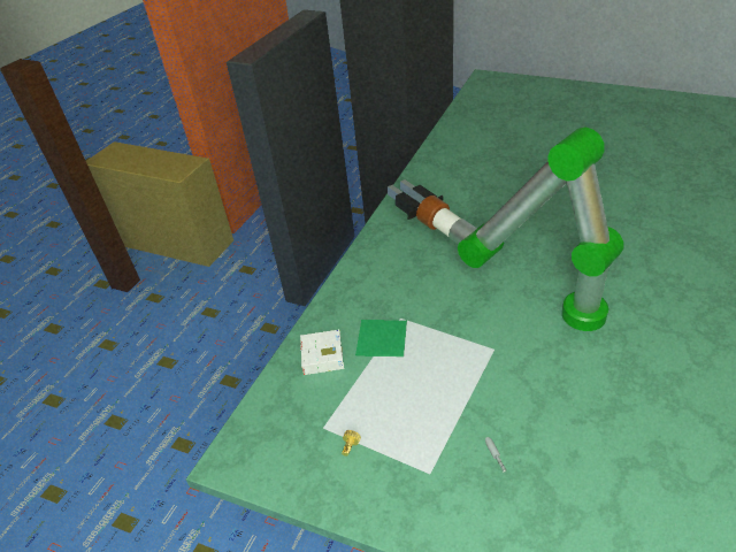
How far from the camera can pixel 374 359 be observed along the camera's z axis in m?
1.134

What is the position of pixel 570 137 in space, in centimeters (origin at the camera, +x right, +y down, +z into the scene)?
(33.4, -22.9, 96.0)

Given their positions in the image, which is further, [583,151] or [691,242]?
[691,242]

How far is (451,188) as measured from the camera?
1.550 m

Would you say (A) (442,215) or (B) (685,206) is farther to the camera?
(B) (685,206)

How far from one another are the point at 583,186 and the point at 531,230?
412 mm

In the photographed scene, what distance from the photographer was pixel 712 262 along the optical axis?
124.9 centimetres

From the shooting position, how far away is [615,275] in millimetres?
1246

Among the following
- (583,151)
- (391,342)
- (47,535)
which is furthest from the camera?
(47,535)

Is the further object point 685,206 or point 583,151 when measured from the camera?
point 685,206

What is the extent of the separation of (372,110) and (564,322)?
1.398 m

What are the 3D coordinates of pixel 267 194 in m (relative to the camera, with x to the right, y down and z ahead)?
(-0.371, -0.300, 2.244)

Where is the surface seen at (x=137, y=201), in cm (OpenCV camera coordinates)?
(-102.6, -33.1, 275.1)

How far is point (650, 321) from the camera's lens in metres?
1.140

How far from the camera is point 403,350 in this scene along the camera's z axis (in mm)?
1139

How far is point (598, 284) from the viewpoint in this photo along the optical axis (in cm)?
107.5

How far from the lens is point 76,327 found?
8.629ft

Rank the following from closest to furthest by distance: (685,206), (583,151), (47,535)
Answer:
(583,151), (685,206), (47,535)

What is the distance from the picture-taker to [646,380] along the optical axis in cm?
103.6

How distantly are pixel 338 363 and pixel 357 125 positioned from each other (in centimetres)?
146.4

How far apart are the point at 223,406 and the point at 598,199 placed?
1.665 meters

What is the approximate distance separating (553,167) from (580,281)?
0.238m

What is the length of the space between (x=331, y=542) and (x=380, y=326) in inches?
37.28
